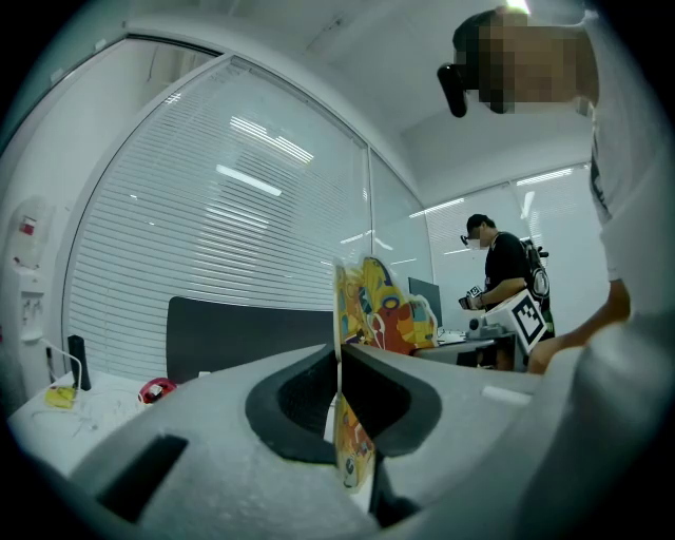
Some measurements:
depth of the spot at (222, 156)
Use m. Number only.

0.436

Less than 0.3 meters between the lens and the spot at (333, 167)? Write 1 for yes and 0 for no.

0

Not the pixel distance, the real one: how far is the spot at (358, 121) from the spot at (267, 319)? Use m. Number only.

1.719

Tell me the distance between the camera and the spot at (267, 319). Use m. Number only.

0.460

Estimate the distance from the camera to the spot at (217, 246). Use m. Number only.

0.420

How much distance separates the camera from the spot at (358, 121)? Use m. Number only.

1.168

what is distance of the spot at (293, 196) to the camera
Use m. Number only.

0.633

